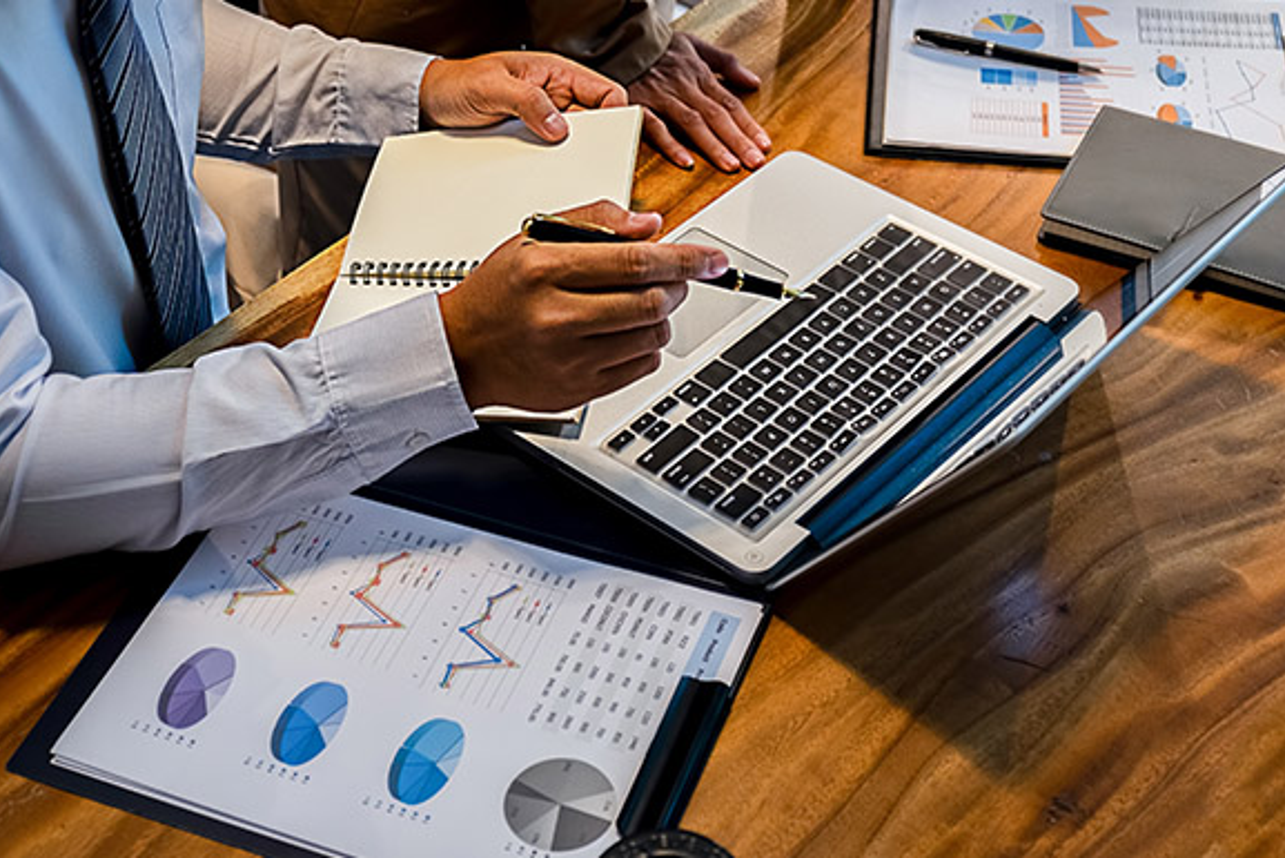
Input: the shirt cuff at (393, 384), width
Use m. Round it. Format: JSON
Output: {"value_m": 0.07}
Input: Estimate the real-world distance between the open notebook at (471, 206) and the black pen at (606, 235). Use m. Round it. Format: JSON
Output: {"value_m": 0.19}
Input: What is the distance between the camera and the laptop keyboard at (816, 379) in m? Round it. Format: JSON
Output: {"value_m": 1.15}
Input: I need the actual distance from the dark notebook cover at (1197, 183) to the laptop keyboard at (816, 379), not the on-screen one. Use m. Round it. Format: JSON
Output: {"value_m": 0.27}
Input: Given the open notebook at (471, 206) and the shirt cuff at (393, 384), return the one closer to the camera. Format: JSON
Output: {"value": "shirt cuff"}
